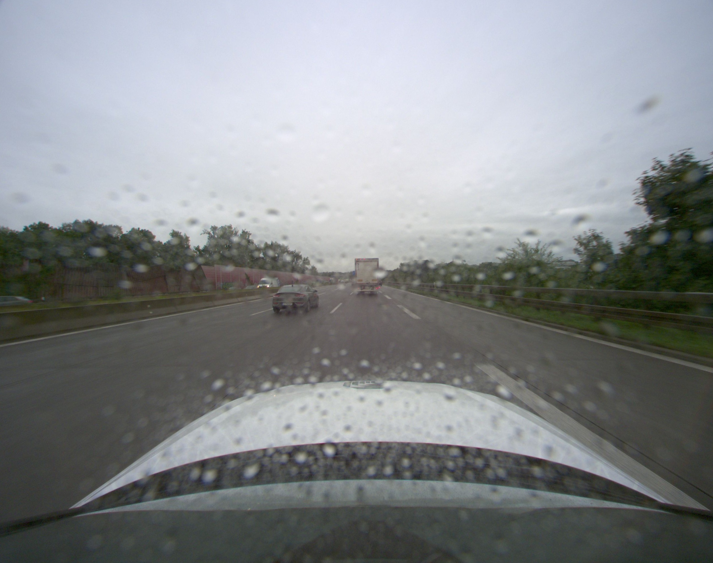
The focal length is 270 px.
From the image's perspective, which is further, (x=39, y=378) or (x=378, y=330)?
(x=378, y=330)

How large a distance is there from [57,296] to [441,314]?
3785 centimetres

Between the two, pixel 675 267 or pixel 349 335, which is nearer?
pixel 349 335

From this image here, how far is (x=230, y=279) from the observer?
62.4 m

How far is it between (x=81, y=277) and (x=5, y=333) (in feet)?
99.5

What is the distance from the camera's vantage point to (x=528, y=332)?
7553 millimetres

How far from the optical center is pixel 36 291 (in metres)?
25.5

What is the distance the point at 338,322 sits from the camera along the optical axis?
32.7ft

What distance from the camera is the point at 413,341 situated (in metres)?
6.72

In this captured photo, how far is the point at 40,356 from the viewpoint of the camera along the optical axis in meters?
5.90

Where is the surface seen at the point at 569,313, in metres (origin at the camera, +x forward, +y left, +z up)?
(9.25, -7.22, -1.14)

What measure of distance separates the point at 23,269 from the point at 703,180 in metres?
45.4

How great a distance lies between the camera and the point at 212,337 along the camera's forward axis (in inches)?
299

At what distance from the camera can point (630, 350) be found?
550 cm

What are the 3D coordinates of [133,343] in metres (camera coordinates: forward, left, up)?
(7.05, 6.02, -1.66)

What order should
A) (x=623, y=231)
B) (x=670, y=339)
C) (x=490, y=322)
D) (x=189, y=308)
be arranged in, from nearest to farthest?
(x=670, y=339)
(x=490, y=322)
(x=623, y=231)
(x=189, y=308)

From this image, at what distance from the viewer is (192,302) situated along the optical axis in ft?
52.8

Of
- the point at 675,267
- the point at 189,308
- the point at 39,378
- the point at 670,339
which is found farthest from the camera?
the point at 189,308

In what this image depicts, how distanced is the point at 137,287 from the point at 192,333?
38562 mm

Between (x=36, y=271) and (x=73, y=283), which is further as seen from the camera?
(x=73, y=283)

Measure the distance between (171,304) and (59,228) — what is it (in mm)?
80919

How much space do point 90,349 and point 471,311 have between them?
44.3ft

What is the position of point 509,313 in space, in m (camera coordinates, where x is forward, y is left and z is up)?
(11.01, -6.10, -1.38)
